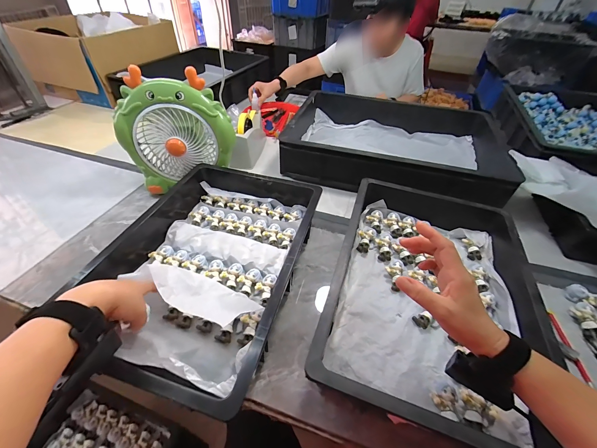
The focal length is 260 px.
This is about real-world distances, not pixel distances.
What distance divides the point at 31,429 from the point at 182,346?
178mm

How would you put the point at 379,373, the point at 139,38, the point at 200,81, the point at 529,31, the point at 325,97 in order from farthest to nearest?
the point at 529,31 > the point at 139,38 > the point at 325,97 > the point at 200,81 > the point at 379,373

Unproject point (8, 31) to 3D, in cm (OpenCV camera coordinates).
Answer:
(-94.8, -63.1, 85.9)

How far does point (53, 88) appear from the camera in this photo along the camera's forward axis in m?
1.005

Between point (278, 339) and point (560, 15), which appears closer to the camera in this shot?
point (278, 339)

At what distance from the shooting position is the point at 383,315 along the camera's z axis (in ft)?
1.509

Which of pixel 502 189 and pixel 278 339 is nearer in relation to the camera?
pixel 278 339

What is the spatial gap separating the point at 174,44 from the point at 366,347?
142.7cm

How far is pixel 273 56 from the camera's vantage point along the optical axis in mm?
1997

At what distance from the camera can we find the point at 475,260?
534mm

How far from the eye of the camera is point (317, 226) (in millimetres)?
641

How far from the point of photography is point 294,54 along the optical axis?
1910mm

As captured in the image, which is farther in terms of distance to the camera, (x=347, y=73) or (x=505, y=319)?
(x=347, y=73)

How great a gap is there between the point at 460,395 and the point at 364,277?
22.3 cm

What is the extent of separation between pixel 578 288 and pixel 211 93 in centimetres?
78.1

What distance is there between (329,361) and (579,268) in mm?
528

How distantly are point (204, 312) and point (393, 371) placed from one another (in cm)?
29.1

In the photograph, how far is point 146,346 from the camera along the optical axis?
0.364m

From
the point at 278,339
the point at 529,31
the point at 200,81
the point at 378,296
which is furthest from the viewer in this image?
the point at 529,31

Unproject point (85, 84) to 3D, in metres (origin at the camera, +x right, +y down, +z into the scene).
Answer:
(-0.794, -0.519, 0.979)

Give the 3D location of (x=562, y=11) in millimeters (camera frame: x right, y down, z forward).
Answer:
(1535, -1237, 1532)

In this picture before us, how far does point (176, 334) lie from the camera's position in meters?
0.389

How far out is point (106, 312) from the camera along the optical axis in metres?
0.279
